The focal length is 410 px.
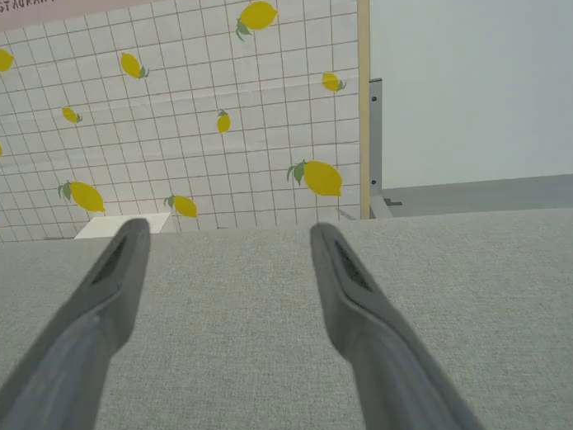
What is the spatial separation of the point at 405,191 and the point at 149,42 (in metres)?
0.745

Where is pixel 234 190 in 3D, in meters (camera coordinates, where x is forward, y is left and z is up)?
(0.948, 0.121, 0.057)

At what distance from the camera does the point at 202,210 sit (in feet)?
3.213

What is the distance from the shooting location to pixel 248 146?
896 mm

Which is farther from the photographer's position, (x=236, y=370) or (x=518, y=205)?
(x=518, y=205)

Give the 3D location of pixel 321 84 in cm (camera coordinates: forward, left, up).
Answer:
(82.9, -6.8, 26.1)

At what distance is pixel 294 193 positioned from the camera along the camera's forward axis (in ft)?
3.102

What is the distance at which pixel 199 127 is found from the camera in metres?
0.878

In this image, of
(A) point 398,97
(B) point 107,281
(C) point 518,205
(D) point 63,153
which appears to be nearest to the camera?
(B) point 107,281

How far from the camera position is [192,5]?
2.500 feet

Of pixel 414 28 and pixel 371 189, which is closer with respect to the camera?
pixel 414 28

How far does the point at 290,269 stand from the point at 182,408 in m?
0.155

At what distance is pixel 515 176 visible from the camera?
1109 millimetres

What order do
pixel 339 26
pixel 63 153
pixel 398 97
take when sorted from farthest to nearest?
pixel 398 97
pixel 63 153
pixel 339 26

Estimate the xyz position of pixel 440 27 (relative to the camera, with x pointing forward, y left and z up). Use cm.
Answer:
(94.5, -33.7, 41.4)

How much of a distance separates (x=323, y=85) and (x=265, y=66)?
0.405 ft

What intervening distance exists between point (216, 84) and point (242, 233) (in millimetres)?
505

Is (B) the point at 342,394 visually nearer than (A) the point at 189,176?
Yes

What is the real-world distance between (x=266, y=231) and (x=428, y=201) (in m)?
0.806

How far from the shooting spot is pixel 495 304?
309 mm

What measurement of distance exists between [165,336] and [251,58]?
655 mm

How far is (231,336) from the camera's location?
290 mm

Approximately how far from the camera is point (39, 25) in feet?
2.539
